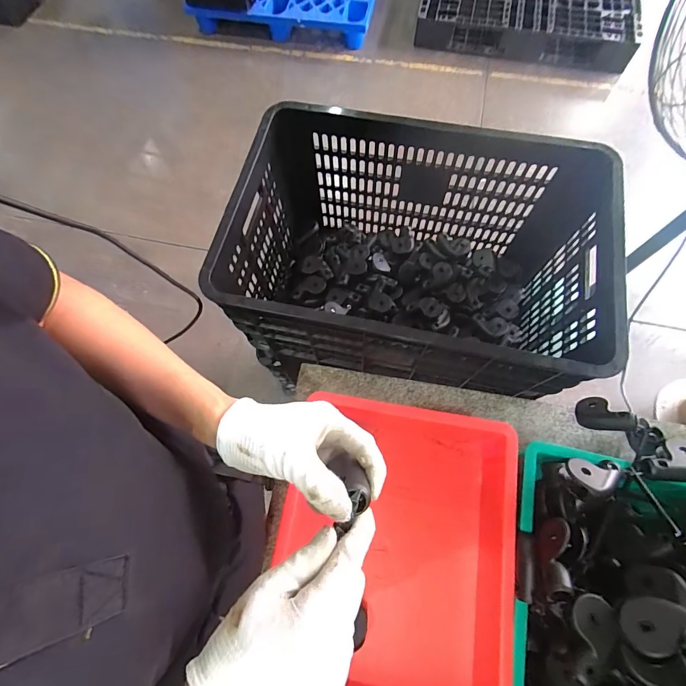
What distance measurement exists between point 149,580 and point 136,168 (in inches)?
84.25

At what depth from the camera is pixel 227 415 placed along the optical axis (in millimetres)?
283

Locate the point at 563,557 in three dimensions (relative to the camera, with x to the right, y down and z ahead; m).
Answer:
(0.224, 0.218, 0.378)

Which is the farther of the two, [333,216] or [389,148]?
[333,216]

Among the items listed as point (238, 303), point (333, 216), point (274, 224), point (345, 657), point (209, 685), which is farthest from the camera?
point (333, 216)

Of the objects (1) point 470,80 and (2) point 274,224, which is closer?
(2) point 274,224

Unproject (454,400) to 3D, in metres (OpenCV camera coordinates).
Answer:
(0.166, 0.086, 0.555)

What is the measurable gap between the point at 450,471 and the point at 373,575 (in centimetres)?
17.0

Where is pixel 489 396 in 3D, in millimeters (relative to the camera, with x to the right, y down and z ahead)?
(219, 79, 556)

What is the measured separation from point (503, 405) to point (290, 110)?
561mm

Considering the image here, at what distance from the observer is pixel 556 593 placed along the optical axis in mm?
359

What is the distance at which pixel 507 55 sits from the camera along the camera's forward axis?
164.4 cm

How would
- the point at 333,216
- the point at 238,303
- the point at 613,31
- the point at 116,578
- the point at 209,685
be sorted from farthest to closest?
the point at 613,31
the point at 333,216
the point at 238,303
the point at 209,685
the point at 116,578

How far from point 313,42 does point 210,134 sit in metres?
0.692

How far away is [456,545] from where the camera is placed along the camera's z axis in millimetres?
492

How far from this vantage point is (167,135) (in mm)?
1819

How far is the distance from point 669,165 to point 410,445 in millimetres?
2113

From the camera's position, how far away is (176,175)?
1848 mm

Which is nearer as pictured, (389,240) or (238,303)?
(238,303)

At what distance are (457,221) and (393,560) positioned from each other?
594mm

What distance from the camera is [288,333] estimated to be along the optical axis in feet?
1.849

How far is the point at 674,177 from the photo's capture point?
176.4 cm

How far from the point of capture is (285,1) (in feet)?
5.635
